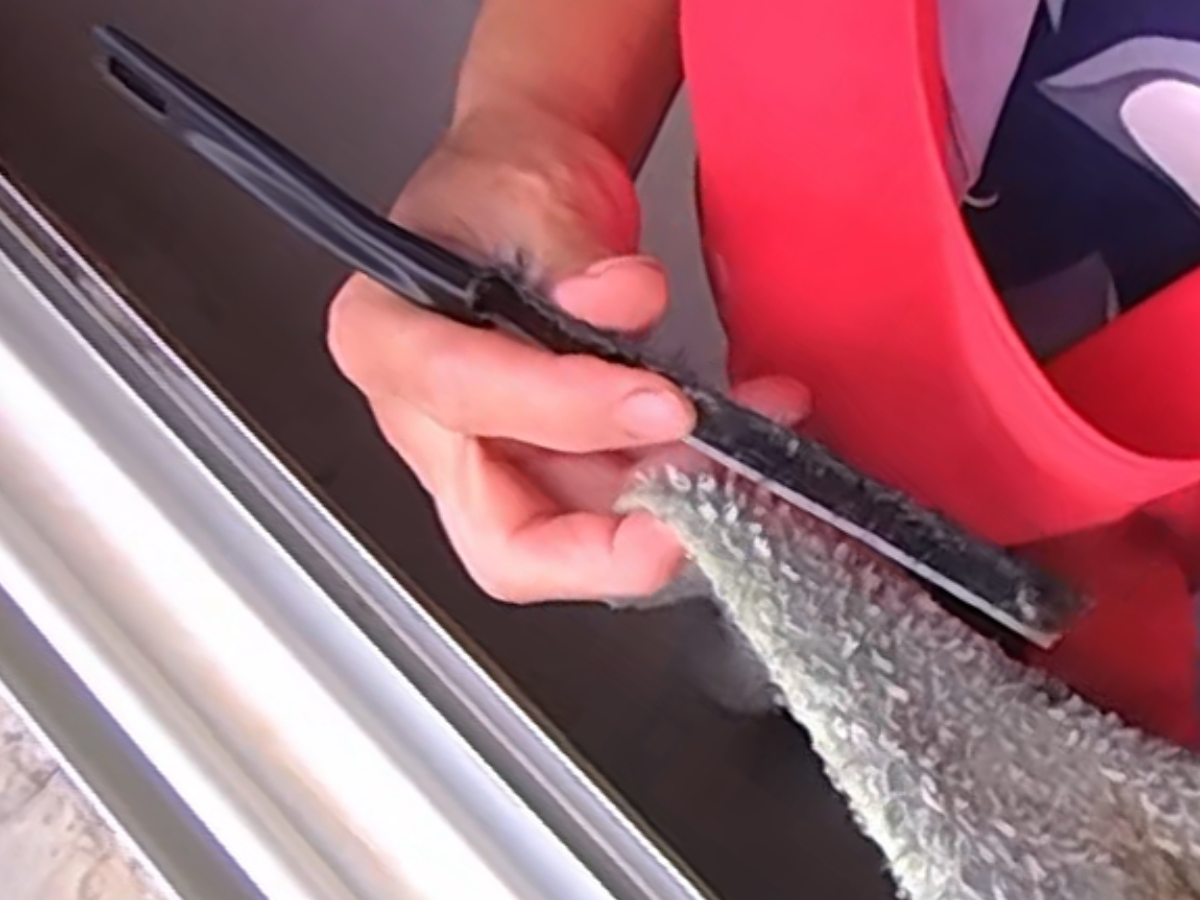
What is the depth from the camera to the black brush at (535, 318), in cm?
23.4
